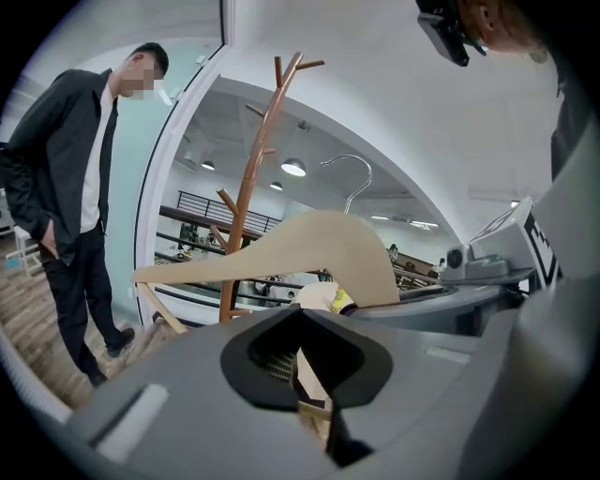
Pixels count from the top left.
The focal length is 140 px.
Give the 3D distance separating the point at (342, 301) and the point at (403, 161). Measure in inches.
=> 74.0 inches
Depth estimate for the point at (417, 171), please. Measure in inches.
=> 62.5 inches
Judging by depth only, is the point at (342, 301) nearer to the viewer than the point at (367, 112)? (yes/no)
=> yes
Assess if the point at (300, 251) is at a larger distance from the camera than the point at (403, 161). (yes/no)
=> no
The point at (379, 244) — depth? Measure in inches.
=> 3.9 inches
